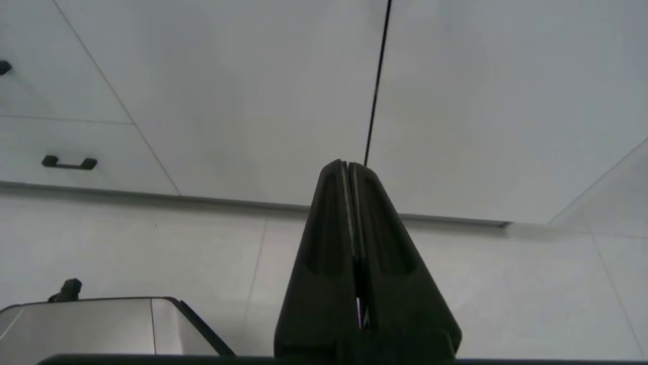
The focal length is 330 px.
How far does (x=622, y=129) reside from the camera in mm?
482

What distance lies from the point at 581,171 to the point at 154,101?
2.319ft

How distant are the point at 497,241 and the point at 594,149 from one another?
0.311 metres

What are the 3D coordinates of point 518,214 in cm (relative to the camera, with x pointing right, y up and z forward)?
(42.3, -6.5, 71.2)

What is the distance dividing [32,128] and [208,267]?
16.31 inches

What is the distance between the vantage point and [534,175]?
1.962 feet

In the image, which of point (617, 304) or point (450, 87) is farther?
point (617, 304)

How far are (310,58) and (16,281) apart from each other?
82.0cm

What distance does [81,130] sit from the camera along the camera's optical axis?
0.566 m

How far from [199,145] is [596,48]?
0.582 meters

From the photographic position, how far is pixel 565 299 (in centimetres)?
69.8

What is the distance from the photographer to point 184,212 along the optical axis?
2.664ft

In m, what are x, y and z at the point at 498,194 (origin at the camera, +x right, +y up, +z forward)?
(0.351, -0.020, 0.659)

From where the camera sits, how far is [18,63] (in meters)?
0.450

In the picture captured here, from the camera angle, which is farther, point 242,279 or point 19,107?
point 242,279

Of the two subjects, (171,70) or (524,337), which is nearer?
(171,70)

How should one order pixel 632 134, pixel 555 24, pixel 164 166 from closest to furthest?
pixel 555 24 < pixel 632 134 < pixel 164 166

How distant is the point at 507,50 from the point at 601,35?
3.79 inches

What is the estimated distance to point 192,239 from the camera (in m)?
0.773

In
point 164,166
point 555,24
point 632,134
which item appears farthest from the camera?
point 164,166

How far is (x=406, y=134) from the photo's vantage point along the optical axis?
0.528m

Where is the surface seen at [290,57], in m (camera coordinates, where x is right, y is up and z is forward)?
(-0.043, 0.161, 0.417)

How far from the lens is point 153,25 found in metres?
0.388
